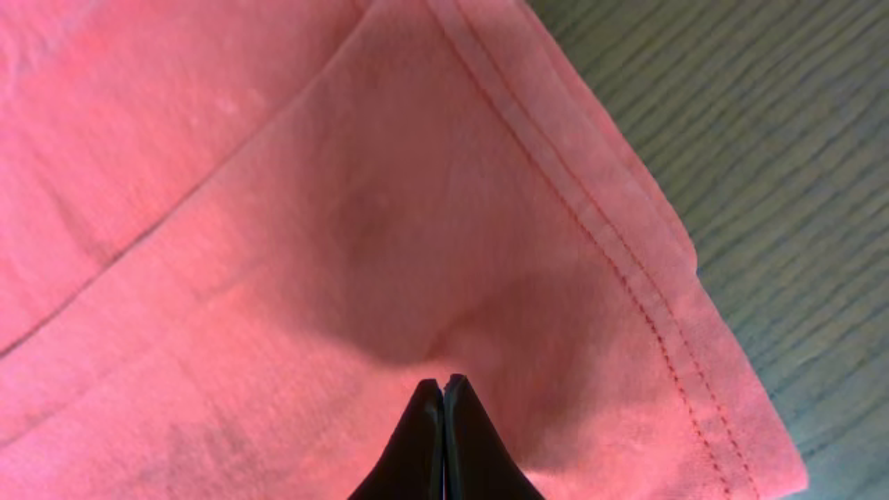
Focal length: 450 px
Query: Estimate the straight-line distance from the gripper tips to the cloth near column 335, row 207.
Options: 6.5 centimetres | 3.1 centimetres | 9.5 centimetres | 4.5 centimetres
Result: 6.5 centimetres
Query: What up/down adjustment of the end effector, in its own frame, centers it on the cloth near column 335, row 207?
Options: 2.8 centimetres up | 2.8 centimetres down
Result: 2.8 centimetres up
